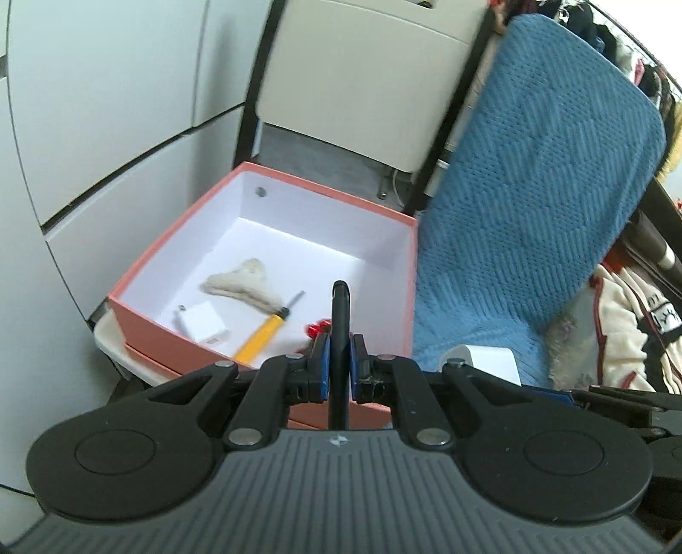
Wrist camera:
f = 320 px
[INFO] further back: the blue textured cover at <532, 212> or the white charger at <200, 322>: blue textured cover
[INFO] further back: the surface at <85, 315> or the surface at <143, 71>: surface at <85, 315>
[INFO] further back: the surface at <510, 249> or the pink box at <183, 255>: surface at <510, 249>
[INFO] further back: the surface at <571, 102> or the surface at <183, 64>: surface at <183, 64>
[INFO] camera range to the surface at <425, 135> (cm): 45.8
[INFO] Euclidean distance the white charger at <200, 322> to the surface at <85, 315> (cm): 27.5
